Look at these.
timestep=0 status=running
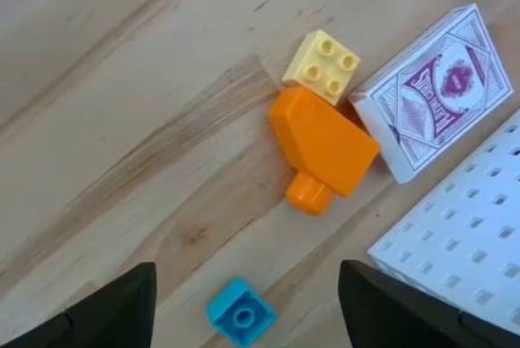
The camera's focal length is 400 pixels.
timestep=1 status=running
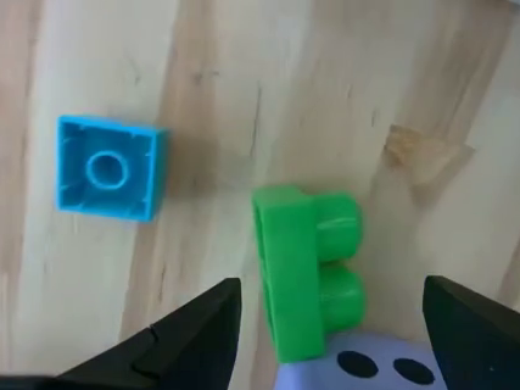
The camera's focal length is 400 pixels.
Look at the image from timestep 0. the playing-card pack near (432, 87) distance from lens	24.5 cm.
